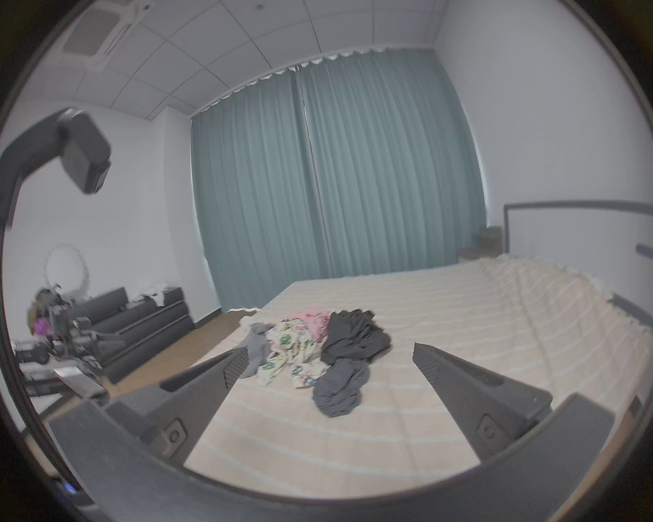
Compared with the surface at column 401, row 199, the surface at column 190, row 222 is farther from the lens by 0.33 metres.
Compared with the surface at column 282, row 395, the surface at column 184, row 186 is farther from the lens by 1.34 metres.
The surface at column 262, row 214 appears at a camera distance of 1.82 metres.
Relative to the camera, the surface at column 249, row 191 sits at a depth of 1.79 metres.
